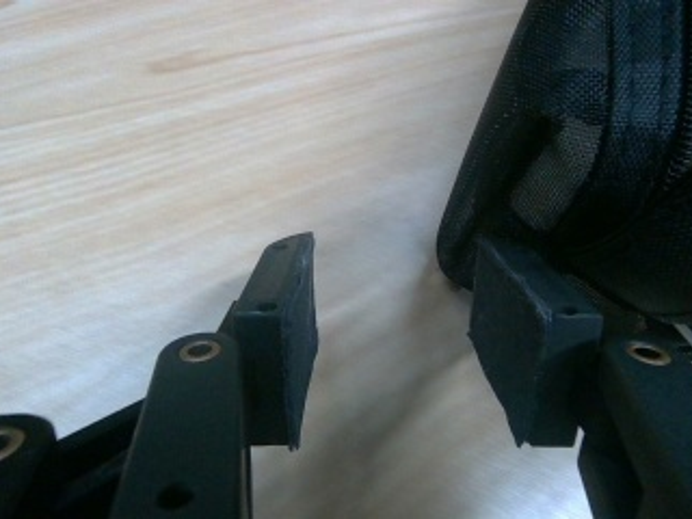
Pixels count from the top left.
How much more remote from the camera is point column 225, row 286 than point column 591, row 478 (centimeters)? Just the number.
5.4
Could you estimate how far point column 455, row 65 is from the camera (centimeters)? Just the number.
17.0
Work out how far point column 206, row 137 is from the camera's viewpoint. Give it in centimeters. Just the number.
14.7
